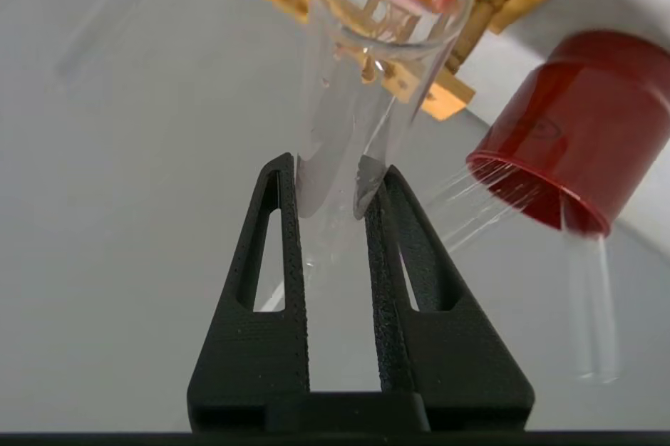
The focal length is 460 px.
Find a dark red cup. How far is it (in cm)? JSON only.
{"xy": [586, 125], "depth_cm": 22.4}
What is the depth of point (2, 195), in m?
0.438
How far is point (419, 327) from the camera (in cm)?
7.9
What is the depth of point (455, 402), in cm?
6.6
